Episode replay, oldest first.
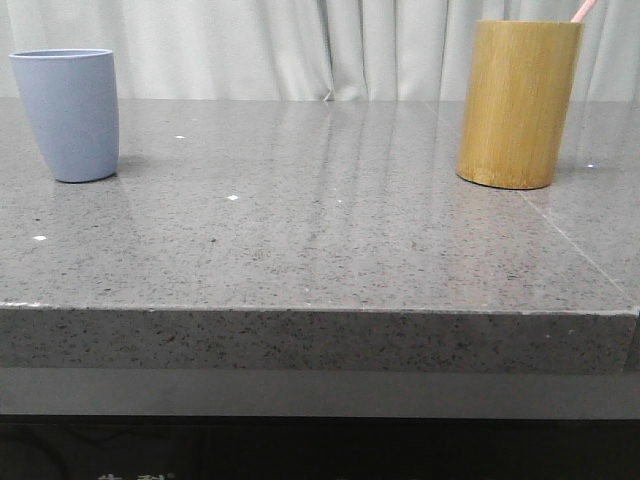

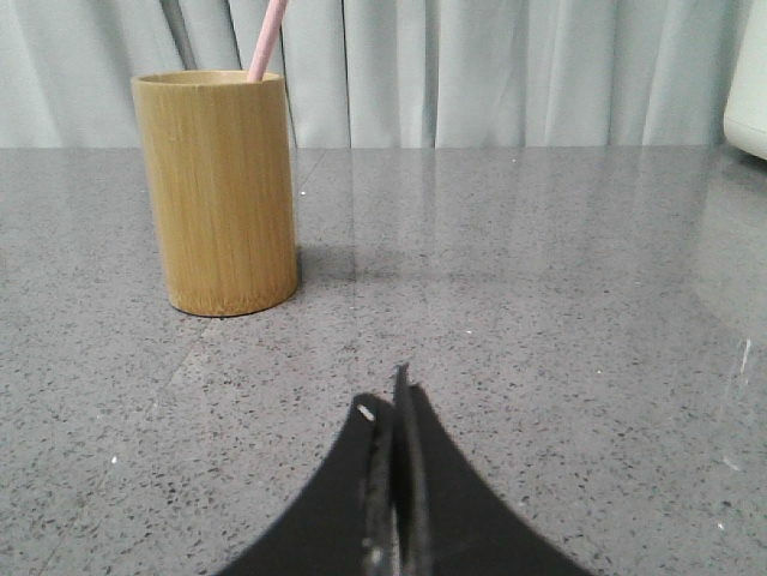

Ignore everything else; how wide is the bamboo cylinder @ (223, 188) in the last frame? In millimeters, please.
76

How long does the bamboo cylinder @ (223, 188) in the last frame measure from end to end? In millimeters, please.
150

